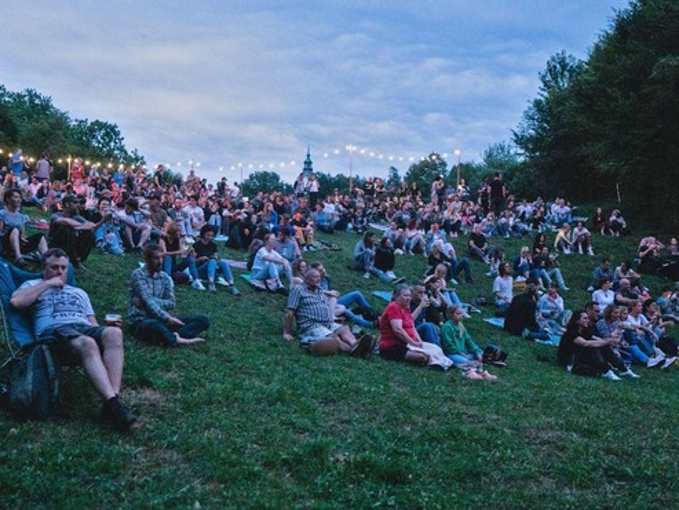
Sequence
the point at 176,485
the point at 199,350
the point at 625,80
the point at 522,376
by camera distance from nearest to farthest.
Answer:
the point at 176,485 → the point at 199,350 → the point at 522,376 → the point at 625,80

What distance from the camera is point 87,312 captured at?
6161mm

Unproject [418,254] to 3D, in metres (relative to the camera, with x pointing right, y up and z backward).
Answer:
(2.84, 0.02, -22.96)

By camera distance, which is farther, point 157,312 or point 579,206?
point 579,206

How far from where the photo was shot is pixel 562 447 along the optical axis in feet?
19.2

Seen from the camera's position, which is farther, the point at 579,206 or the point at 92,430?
the point at 579,206

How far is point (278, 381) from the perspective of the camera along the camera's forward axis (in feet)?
23.6

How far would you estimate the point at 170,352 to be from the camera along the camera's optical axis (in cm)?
769

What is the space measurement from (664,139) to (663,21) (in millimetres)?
5222

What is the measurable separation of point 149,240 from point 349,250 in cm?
888

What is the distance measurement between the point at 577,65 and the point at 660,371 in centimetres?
4602

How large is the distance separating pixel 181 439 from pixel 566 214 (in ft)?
98.5

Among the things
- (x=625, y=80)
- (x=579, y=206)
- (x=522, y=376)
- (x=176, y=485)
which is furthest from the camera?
(x=579, y=206)

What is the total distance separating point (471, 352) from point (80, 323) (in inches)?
271

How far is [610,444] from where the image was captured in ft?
19.8

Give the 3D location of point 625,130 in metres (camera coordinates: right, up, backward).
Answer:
(13.64, 5.95, -30.61)

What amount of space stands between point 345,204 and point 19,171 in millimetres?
14019

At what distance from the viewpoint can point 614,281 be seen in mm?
18854

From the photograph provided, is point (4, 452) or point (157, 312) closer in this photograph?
point (4, 452)

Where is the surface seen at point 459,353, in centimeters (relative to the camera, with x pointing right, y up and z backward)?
(197, -163, -1046)

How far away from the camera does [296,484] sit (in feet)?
14.4

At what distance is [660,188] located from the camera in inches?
1245

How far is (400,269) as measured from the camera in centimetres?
1991
